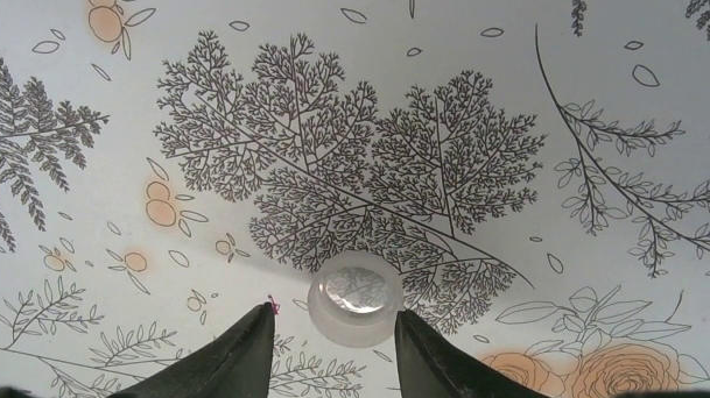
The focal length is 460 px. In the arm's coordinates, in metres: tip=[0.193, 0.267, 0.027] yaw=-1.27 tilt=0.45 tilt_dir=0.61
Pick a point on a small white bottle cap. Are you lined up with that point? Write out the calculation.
Small white bottle cap: at (356, 297)
Spot straight below the gripper: (340, 295)
Offset right in the image ≈ 0.005 m
Offset up in the image ≈ -0.001 m
Image right, in the arm's axes = (cos(yaw), sin(yaw)) = (cos(-1.27), sin(-1.27)) = (0.296, -0.955)
Image up, in the arm's axes = (-sin(yaw), cos(yaw)) = (0.955, 0.296)
Move = offset right × image right + offset up × image up = 0.005 × (0.296, -0.955) + (-0.001) × (0.955, 0.296) = (0.001, -0.005) m
New position = tip + move = (0.193, 0.267) + (0.001, -0.005) = (0.194, 0.262) m
Distance to move = √(0.001² + (-0.005)²) = 0.005 m
Lined up (within 0.02 m)? 0.005 < 0.02, so yes
